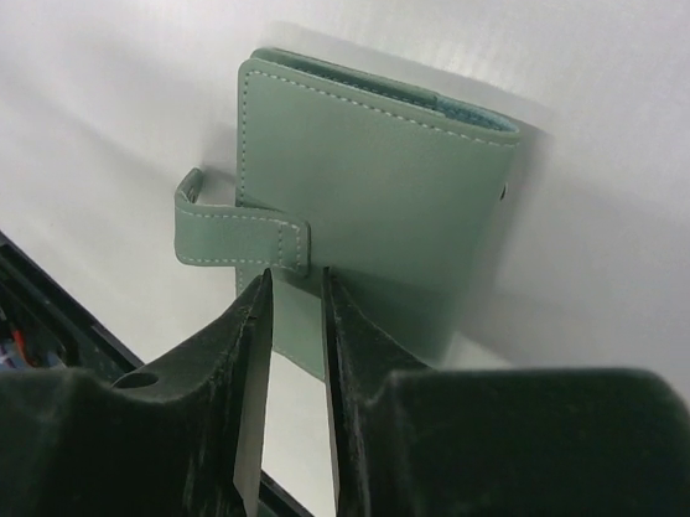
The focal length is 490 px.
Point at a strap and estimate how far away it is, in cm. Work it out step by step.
Location: (216, 234)
Edge pixels: (174, 215), (309, 227)
Size in pixels = √((309 − 174)² + (227 − 215)²) = 136 px
Real size ≈ 4.2 cm
Depth = focal length × real size / size in pixels = 490 × 4.2 / 136 = 15.1 cm
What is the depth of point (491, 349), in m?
0.141
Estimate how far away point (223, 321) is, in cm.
10.6
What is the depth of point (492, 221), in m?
0.117
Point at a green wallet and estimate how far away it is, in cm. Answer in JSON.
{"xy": [372, 176], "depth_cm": 12.4}
